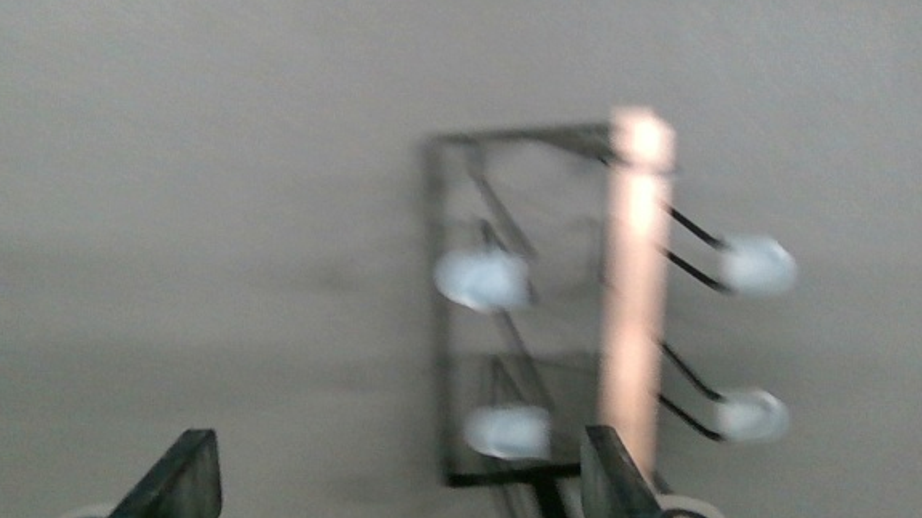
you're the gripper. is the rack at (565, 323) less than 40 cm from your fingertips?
Yep.
